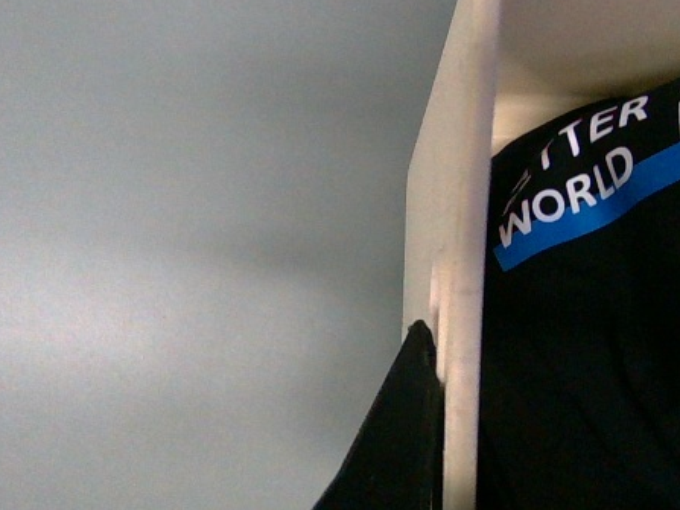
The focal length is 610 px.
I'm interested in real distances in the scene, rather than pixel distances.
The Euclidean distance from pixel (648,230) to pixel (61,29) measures 32 cm.
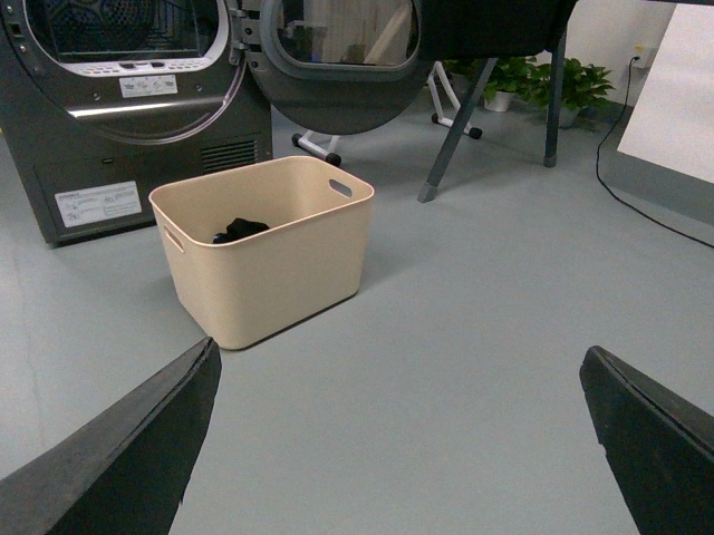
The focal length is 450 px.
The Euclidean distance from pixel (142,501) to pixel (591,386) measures 9 cm.
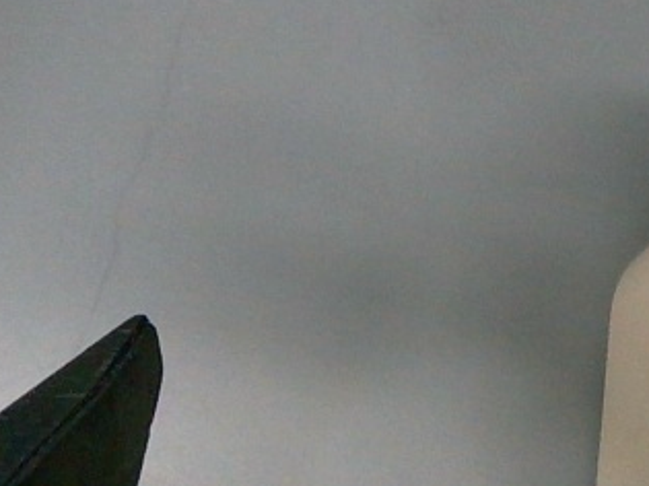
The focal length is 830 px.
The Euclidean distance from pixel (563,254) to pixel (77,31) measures 30 cm.
